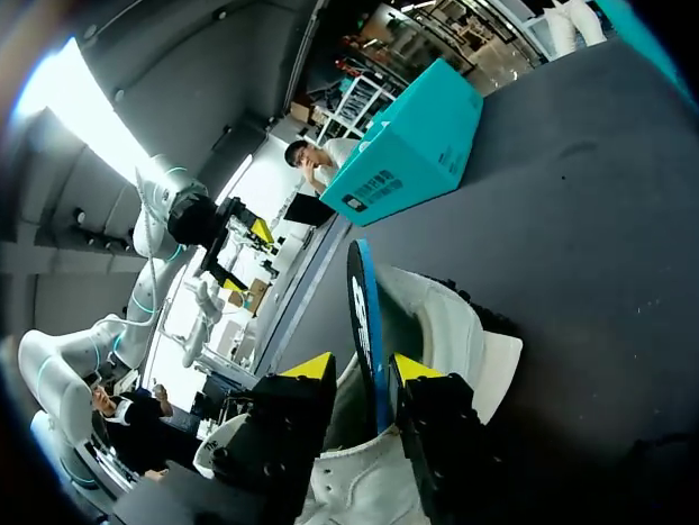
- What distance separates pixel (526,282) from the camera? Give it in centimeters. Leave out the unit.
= 15
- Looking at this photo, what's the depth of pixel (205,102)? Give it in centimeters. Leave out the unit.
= 264
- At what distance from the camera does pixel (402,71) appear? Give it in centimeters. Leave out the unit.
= 311
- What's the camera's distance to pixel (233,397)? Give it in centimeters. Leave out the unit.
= 177
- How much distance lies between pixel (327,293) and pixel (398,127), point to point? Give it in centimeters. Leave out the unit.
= 44
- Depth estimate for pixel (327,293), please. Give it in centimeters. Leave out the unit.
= 61
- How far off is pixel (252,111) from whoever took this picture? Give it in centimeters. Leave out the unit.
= 411
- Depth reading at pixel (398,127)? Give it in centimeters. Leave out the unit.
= 28
